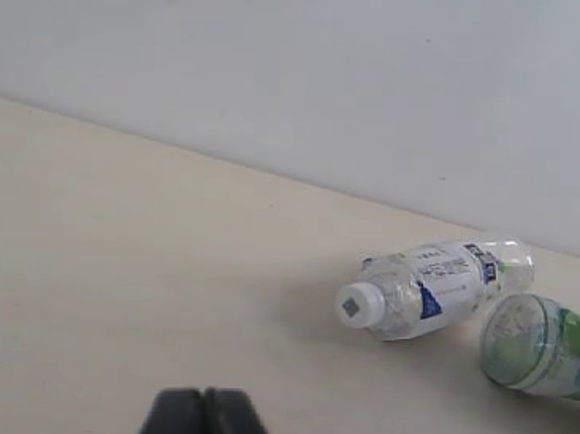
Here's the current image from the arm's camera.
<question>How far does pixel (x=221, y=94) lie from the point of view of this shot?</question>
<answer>About 66.4 cm.</answer>
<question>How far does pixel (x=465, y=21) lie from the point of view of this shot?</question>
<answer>About 66.3 cm.</answer>
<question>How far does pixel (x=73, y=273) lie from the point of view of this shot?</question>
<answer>About 46.4 cm.</answer>
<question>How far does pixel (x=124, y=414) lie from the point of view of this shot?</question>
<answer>About 38.1 cm.</answer>
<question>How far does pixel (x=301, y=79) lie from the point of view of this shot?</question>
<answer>About 66.8 cm.</answer>
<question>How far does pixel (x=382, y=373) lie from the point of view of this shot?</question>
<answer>About 50.4 cm.</answer>
